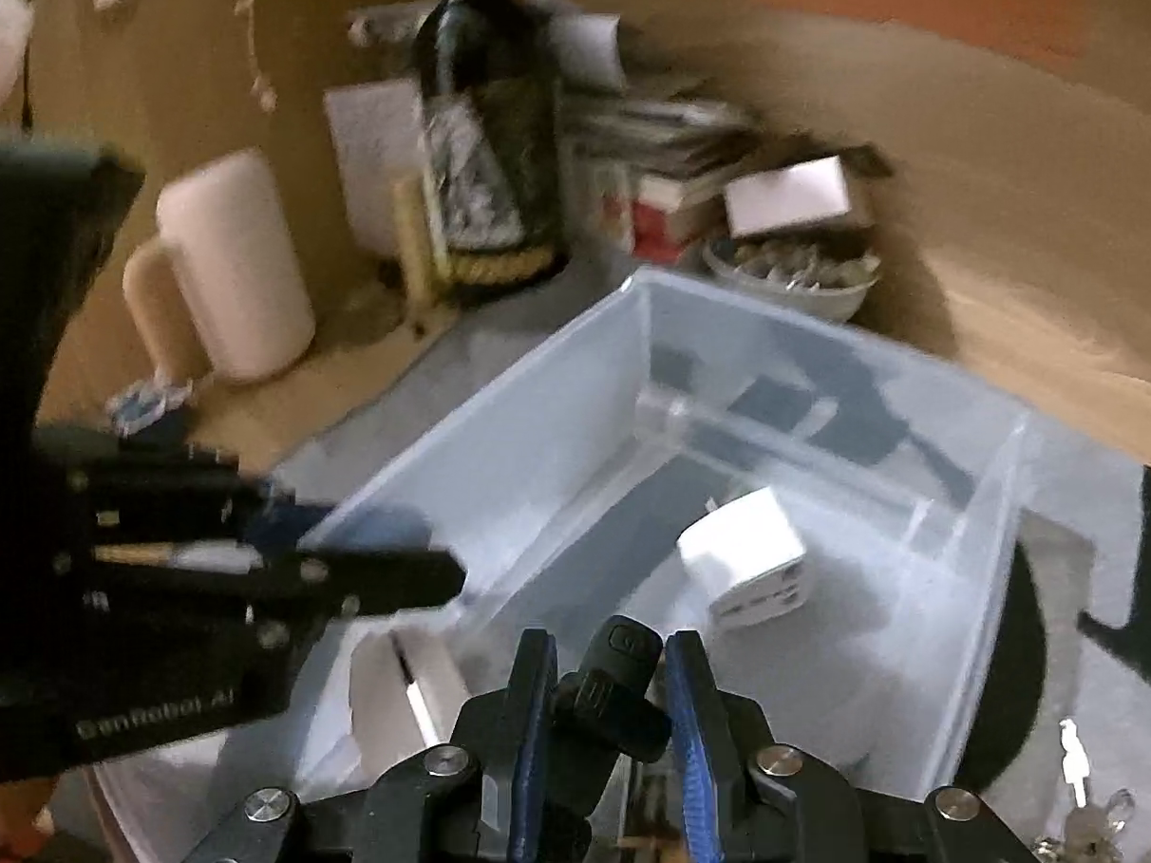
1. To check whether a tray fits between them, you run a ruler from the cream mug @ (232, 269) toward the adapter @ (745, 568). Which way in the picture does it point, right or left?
right
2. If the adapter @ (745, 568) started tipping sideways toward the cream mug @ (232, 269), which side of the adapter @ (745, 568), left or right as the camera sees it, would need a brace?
left
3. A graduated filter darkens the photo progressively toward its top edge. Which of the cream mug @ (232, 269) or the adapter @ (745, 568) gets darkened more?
the cream mug
